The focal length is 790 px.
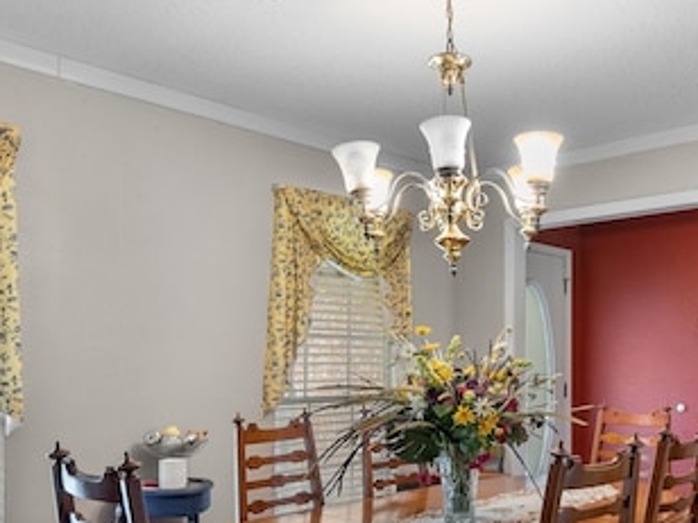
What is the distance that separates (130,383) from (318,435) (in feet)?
3.70

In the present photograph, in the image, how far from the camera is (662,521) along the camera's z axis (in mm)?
2007

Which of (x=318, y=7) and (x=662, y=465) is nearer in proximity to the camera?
(x=662, y=465)

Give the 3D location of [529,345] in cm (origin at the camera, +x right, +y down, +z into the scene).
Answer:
(135, 62, 577)

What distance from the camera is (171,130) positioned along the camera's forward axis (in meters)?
3.85

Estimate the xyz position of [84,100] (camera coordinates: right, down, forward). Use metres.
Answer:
(-1.08, -0.65, 3.58)

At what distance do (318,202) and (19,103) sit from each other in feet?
4.84

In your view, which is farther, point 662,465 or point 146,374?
point 146,374

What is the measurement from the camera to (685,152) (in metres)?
4.05

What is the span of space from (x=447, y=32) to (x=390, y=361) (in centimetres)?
213

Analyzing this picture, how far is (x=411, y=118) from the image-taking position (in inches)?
162

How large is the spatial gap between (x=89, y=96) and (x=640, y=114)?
252 centimetres

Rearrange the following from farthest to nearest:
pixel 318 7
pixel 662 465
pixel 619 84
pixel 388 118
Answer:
pixel 388 118
pixel 619 84
pixel 318 7
pixel 662 465

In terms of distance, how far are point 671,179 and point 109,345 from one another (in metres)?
2.89

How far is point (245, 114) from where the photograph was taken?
409 cm

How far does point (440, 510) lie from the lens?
8.76 ft

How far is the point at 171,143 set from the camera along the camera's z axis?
384 centimetres

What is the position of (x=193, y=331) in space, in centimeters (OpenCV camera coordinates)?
(-71, 34, 382)

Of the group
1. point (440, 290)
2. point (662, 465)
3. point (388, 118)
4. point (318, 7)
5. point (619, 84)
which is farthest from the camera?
point (440, 290)

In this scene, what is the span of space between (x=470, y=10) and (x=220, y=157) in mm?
1597

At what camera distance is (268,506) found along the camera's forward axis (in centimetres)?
282

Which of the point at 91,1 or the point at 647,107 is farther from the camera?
the point at 647,107

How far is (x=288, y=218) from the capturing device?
4.16 m
